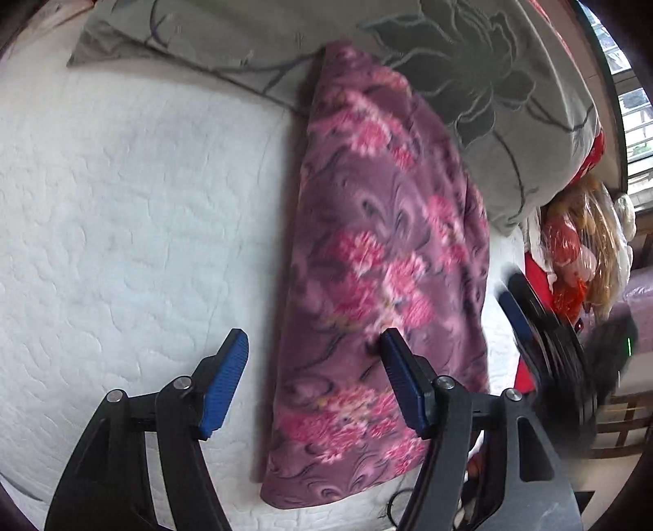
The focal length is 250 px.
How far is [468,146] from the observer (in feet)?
0.683

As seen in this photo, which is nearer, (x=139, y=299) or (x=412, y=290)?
(x=139, y=299)

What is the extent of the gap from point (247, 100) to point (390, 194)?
0.356 ft

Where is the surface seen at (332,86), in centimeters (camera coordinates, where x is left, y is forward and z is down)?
(-0.9, 12.6, -11.2)

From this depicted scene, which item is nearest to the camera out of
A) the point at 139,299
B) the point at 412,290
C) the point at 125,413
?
the point at 125,413

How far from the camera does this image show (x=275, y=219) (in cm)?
13.6

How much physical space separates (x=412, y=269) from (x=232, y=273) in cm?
9.7

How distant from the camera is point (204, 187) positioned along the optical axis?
0.113m

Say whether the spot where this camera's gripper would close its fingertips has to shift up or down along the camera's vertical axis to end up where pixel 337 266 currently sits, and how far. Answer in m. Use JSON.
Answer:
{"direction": "up", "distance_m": 0.036}

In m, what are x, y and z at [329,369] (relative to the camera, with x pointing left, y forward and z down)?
(-0.006, 0.107, 0.046)

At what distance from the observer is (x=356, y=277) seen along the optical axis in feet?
0.364

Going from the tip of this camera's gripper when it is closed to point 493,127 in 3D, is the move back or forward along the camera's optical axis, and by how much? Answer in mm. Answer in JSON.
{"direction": "forward", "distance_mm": 53}

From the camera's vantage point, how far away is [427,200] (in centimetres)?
15.6

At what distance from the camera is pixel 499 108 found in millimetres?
164

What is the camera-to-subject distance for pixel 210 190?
11.5 centimetres

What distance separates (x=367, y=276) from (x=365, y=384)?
0.173 feet

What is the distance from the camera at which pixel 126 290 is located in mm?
89

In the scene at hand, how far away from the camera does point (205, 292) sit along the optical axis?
4.36 inches

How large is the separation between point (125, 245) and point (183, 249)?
0.098 feet

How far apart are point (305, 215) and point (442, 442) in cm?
10.9

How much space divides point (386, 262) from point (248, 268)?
68 millimetres

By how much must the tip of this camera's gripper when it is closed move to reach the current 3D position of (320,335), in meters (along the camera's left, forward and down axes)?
(-0.002, -0.021, -0.005)

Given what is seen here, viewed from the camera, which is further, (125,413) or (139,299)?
(139,299)

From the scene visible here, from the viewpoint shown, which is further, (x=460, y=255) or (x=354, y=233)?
(x=460, y=255)

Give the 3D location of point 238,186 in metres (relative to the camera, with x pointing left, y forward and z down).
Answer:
(0.042, 0.123, -0.043)

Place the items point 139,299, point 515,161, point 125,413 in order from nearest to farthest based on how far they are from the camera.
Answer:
point 125,413
point 139,299
point 515,161

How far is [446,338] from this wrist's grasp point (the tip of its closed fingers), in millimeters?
93
